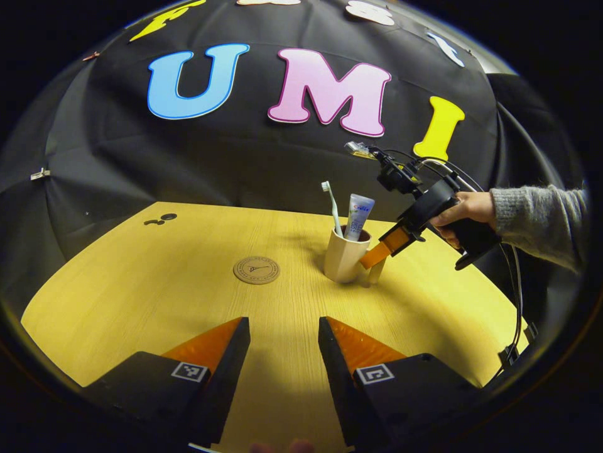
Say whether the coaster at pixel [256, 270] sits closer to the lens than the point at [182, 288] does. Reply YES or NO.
NO
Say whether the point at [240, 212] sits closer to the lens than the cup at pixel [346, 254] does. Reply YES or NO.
NO
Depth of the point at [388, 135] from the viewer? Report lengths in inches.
21.2 in
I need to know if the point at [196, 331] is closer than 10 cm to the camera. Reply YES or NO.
NO
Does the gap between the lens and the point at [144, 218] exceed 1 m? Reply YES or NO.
NO
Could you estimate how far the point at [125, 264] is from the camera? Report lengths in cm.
29.9 cm
